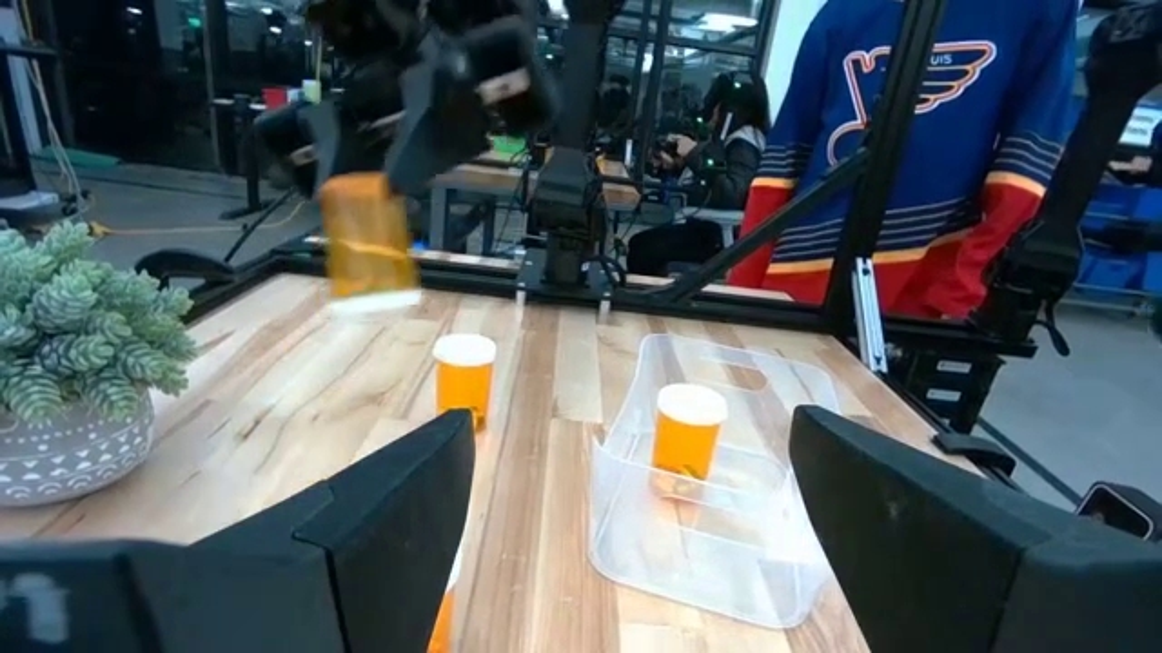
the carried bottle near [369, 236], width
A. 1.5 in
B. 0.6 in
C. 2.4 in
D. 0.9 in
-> A
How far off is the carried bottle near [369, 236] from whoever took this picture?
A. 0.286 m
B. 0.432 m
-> A
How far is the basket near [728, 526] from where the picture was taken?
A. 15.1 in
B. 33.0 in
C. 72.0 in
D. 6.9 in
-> A
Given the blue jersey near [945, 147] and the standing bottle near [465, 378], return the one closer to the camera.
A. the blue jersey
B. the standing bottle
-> B
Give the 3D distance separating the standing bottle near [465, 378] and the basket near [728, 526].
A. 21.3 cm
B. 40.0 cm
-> A
